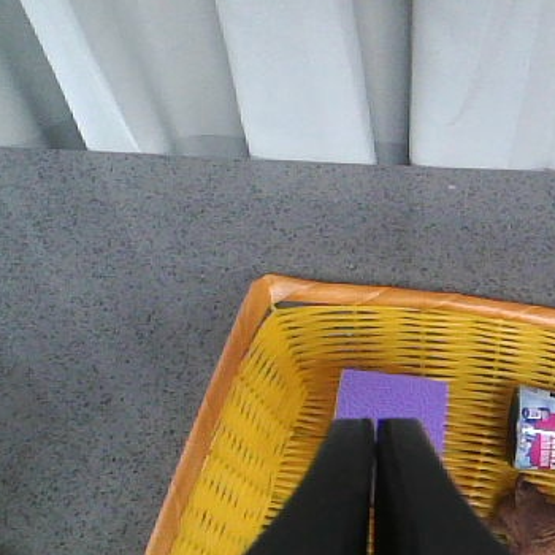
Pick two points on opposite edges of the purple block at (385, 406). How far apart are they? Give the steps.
Actual span ≈ 5.9 cm
Opposite edges: (339, 399), (447, 417)
Span in the image = √((447 − 339)² + (417 − 399)²) = 109 px
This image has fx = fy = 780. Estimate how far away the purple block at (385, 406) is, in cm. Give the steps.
Depth = focal length × actual span / span in the image = 780 × 5.9 / 109 = 42.2 cm
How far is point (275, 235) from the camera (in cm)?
57.8
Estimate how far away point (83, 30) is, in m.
0.527
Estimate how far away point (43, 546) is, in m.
0.459
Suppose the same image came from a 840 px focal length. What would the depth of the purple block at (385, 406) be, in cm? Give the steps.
Depth = focal length × actual span / span in the image = 840 × 5.9 / 109 = 45.5 cm
